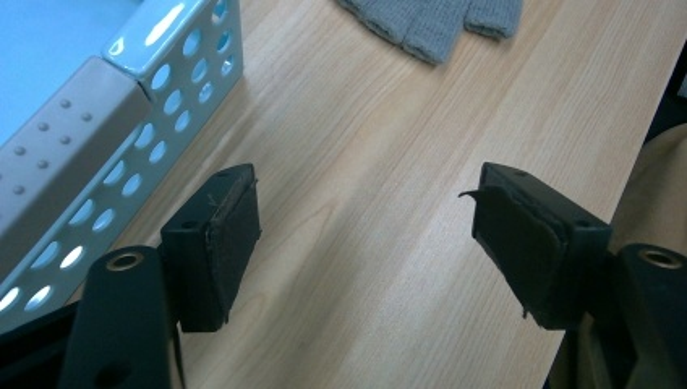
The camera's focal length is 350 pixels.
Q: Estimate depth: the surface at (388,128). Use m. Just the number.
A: 0.173
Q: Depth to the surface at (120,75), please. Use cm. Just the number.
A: 7.2
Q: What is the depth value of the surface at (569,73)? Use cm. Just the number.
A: 20.4
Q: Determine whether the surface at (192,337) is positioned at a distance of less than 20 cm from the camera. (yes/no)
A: Yes
